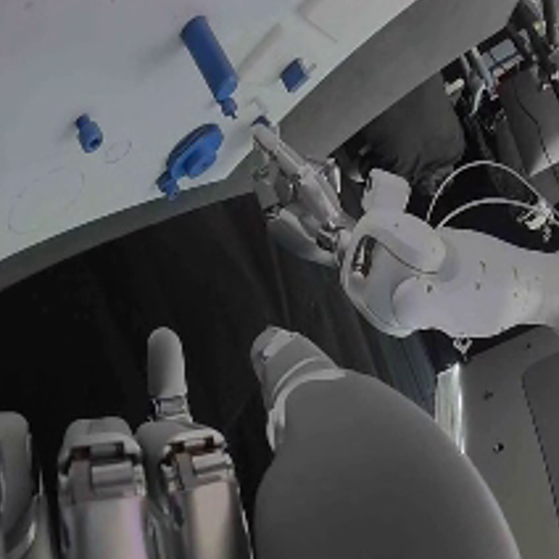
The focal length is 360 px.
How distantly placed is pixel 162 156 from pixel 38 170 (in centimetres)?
13.1

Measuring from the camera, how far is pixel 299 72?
0.309 m

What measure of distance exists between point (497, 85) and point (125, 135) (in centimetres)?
174.7

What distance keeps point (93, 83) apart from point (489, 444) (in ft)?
7.960

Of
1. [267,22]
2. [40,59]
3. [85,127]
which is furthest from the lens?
[267,22]

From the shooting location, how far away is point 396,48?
470 millimetres

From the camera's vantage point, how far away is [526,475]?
153.0 centimetres

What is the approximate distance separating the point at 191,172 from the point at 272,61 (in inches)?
4.47

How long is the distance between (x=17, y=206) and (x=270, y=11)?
0.199m

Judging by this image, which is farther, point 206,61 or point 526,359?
point 526,359

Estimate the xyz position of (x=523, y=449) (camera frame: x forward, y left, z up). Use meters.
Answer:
(1.690, -1.457, -0.720)

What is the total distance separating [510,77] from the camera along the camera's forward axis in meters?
1.372

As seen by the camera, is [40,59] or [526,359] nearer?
[40,59]

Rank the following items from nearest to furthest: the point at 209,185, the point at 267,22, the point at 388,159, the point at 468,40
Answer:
the point at 267,22, the point at 209,185, the point at 468,40, the point at 388,159

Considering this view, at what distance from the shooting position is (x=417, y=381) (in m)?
2.522

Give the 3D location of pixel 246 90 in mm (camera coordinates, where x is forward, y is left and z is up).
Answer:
(316, 29, 140)

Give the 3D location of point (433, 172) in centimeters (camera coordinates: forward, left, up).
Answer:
(158.4, -71.6, 42.4)

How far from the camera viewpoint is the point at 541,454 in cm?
156.9

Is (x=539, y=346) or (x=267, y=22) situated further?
(x=539, y=346)

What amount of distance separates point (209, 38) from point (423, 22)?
37.5 centimetres

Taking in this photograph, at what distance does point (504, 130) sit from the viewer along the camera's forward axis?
2.096 m

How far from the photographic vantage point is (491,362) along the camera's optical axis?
2.552 metres

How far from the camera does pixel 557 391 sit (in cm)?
184.0
